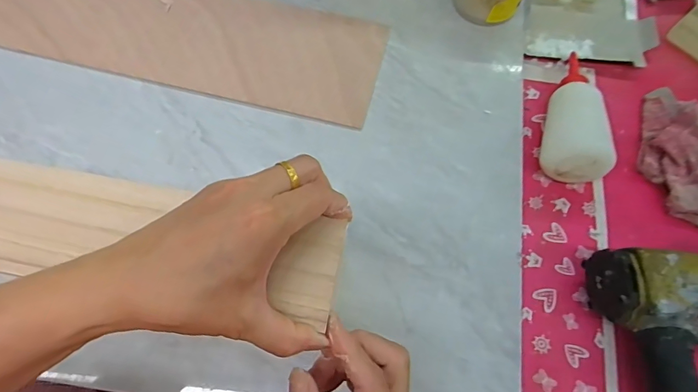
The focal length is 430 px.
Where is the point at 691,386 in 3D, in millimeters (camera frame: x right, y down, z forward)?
(272, 152, 340)

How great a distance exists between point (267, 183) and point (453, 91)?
0.973 ft

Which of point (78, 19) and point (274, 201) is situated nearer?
point (274, 201)

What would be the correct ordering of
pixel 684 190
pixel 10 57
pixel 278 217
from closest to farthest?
pixel 278 217 < pixel 684 190 < pixel 10 57

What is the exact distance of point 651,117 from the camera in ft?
1.567

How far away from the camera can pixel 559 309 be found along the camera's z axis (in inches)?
15.65

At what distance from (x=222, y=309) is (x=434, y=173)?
0.911 ft

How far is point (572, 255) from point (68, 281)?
414 mm

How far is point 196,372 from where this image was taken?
1.235 ft

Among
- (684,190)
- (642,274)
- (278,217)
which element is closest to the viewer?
(278,217)

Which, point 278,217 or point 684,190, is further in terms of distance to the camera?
point 684,190

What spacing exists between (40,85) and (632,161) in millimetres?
644

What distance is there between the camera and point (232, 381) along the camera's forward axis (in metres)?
0.370

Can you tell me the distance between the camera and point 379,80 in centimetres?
47.3

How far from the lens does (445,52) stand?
1.604 feet

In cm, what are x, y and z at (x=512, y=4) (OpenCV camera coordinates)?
(17.9, -20.9, 46.7)

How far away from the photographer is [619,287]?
351 millimetres

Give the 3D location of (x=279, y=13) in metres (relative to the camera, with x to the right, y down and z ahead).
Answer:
(-0.083, -0.217, 0.508)

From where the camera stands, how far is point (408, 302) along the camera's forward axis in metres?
0.388

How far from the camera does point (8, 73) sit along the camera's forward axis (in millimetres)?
476

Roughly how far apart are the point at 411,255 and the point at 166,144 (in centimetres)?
27.8

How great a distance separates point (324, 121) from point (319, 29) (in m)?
0.122

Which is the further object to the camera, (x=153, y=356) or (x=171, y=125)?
(x=171, y=125)
